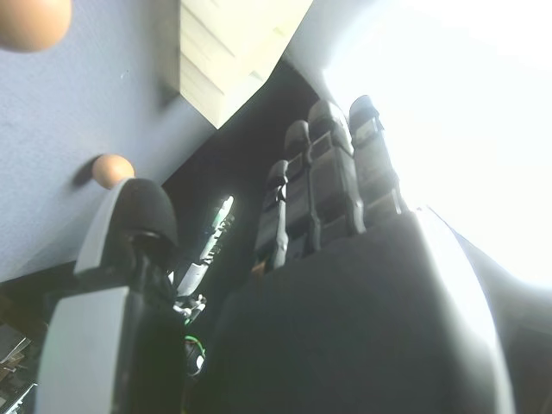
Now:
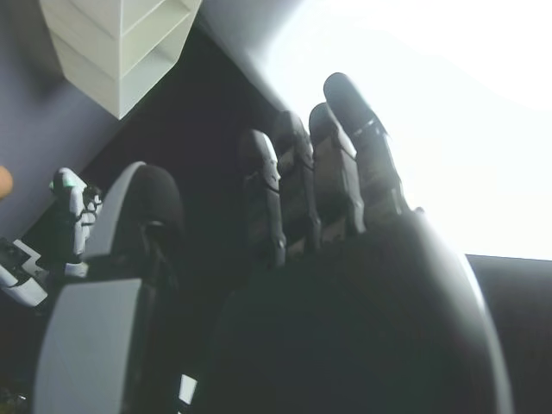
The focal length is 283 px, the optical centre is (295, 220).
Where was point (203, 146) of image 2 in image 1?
[272, 159]
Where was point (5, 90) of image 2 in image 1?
[140, 100]
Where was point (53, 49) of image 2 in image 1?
[177, 69]
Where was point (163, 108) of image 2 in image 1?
[241, 125]
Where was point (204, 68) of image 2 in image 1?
[280, 90]
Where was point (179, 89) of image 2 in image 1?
[257, 108]
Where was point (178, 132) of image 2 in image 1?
[252, 146]
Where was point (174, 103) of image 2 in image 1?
[251, 120]
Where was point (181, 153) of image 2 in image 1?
[253, 165]
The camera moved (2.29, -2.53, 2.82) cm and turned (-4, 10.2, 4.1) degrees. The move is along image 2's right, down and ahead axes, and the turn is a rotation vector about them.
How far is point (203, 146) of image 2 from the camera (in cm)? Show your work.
In image 1: (272, 159)
Lens distortion: small
Corrected for the turn = (272, 159) rotated by (4, -10.2, -4.1) degrees = (214, 139)
Shift in x = 214 - 203 = 11 px
Pixels from centre = 214 - 295 = -81 px
Depth = (focal length × move right - pixels from centre × move ahead) / shift = (283 × 2.29 - (-81) × 2.82) / 11 = (648.07 - (-228.42)) / 11 = 876.49 / 11 = 79.7 cm
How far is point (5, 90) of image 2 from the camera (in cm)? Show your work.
In image 1: (140, 100)
Lens distortion: too large to triangulate
Depth by eye ≈ 25.1 cm
